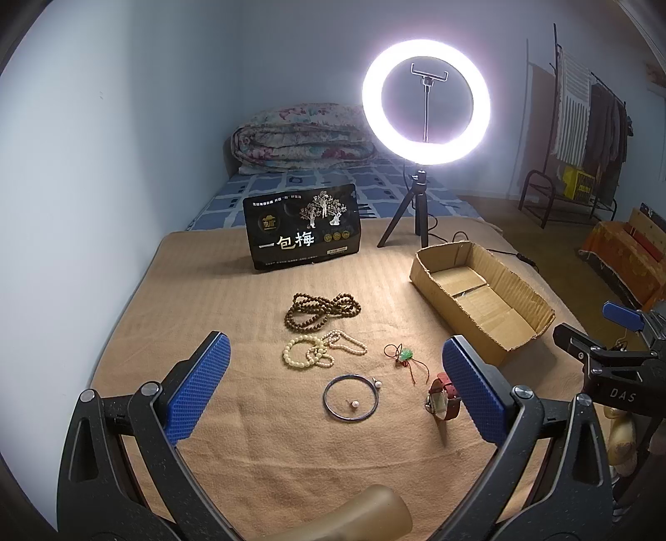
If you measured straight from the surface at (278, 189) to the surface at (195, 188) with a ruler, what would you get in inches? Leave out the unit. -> 12.9
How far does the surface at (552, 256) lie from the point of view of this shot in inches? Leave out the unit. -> 46.4
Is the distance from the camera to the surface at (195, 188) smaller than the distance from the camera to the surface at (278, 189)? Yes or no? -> yes
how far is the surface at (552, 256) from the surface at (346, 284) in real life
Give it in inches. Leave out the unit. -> 60.1
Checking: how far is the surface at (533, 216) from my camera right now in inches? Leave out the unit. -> 64.6
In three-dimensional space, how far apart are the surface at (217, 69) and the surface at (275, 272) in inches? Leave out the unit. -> 40.7
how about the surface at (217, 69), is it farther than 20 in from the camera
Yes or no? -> yes
